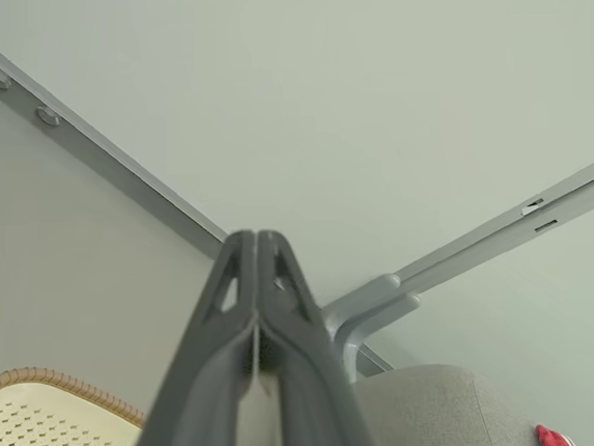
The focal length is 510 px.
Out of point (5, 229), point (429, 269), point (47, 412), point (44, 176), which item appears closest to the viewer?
point (47, 412)

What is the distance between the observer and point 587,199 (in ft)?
2.70

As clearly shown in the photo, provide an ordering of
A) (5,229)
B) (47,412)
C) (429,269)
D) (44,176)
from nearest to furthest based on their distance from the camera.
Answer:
(47,412), (5,229), (44,176), (429,269)

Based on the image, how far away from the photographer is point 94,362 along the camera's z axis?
60.7 centimetres

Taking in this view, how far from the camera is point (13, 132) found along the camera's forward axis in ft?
2.27

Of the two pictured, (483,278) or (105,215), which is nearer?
(105,215)

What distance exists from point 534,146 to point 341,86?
0.29 meters

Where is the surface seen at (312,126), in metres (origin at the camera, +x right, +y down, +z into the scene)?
(0.021, -0.137, 0.723)

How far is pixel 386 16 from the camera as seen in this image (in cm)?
62.9

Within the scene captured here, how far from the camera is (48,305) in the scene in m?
0.59

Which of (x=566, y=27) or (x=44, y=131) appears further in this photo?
(x=44, y=131)

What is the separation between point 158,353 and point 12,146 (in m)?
0.36

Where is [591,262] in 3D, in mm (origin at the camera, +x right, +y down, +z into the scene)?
(491, 67, 902)

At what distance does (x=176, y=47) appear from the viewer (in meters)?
0.64

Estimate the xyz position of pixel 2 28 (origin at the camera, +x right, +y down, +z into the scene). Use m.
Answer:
(-0.380, -0.253, 0.614)

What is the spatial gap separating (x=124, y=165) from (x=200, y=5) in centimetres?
26.8

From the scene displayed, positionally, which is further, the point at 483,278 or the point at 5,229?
the point at 483,278

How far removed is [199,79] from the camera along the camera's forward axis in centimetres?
67.1

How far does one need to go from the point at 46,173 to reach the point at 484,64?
0.61 m

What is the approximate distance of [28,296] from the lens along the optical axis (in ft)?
1.90

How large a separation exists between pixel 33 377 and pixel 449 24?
59.6 cm

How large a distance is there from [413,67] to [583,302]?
0.58 metres

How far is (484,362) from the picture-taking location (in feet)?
3.53
